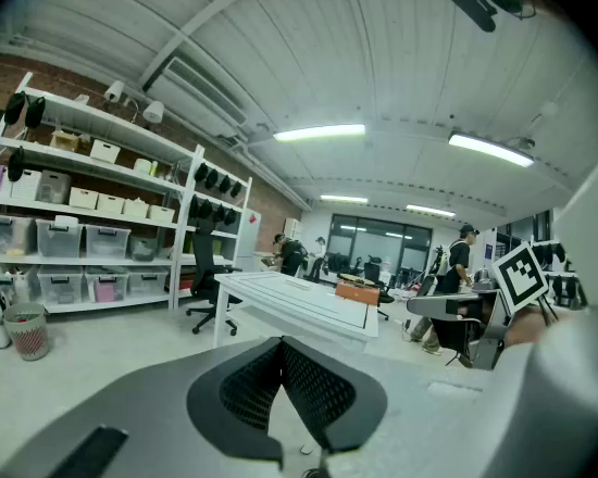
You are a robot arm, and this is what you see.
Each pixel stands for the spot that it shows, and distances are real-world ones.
distance from the spot at (x=332, y=160) to the spot at (x=171, y=261)?

3.32 m

How far is the spot at (x=171, y=261) from me, looking through this camera?

1.52 m

Determine the additional camera distance of the spot at (x=396, y=249) over the spot at (x=197, y=281).

3.66 m

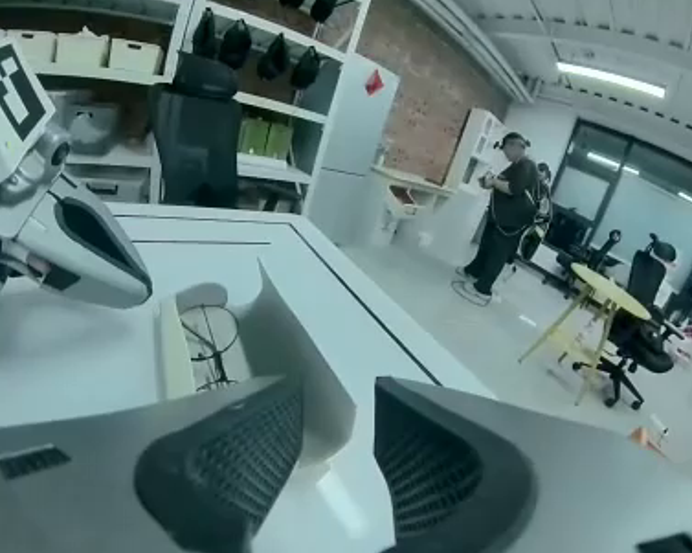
distance from the spot at (x=492, y=136) to the spot at (x=546, y=109)?

1.27 m

How far is the spot at (x=538, y=30) from me, looking through this camera?

1.90 m

Determine the additional camera distance of the spot at (x=467, y=320) over the spot at (x=322, y=254).

1.65 m

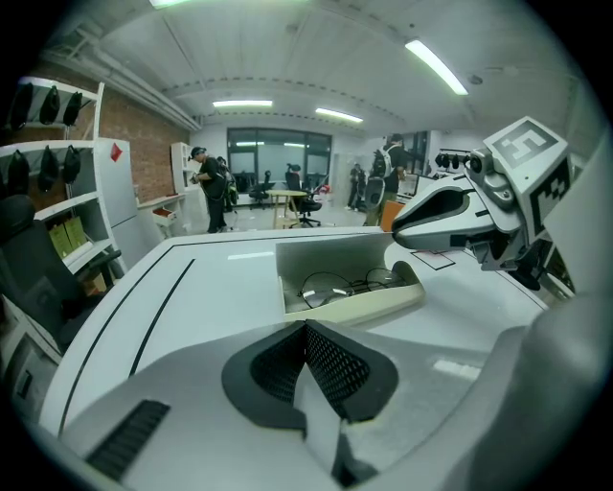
distance from the spot at (x=415, y=261) to the spot at (x=329, y=143)?

5.39 m

How far is the spot at (x=329, y=143) from me, looking through this camera?

4.25 m

